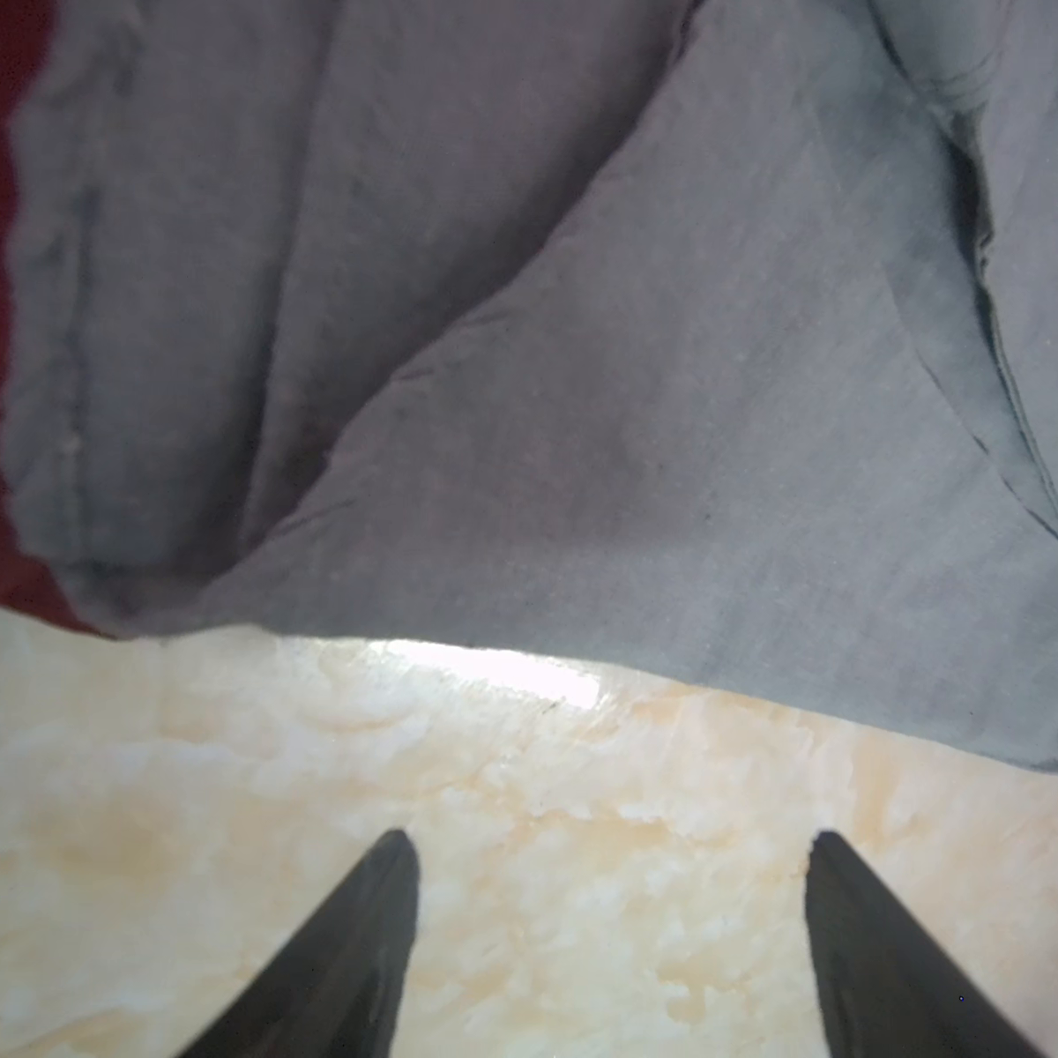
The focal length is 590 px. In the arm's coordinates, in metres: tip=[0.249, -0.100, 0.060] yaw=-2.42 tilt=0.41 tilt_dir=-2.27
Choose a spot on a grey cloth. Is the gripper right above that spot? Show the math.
Grey cloth: at (890, 361)
Going straight down, the gripper lands at: (510, 670)
Offset right in the image ~ 0.090 m
Offset up in the image ~ 0.063 m
Image right, in the arm's axes = (cos(yaw), sin(yaw)) = (cos(-2.42), sin(-2.42)) = (-0.751, -0.661)
Image up, in the arm's axes = (-sin(yaw), cos(yaw)) = (0.661, -0.751)
Move = offset right * image right + offset up * image up = 0.090 * (-0.751, -0.661) + 0.063 * (0.661, -0.751) = (-0.026, -0.107) m
Goal = tip + move = (0.249, -0.100) + (-0.026, -0.107) = (0.223, -0.207) m
Distance to move = sqrt((-0.026)**2 + (-0.107)**2) = 0.110 m
Lined up (within 0.02 m)? 0.110 >= 0.02, so no
